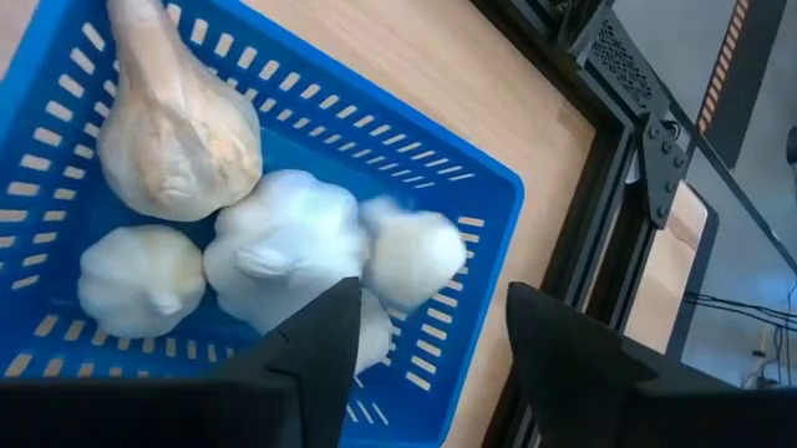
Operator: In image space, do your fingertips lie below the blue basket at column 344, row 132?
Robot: yes
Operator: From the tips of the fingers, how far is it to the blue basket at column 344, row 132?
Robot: 76 mm
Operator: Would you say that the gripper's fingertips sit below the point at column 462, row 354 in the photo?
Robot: no
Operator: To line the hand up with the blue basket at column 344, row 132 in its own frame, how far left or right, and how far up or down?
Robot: left: 33 mm, then up: 35 mm
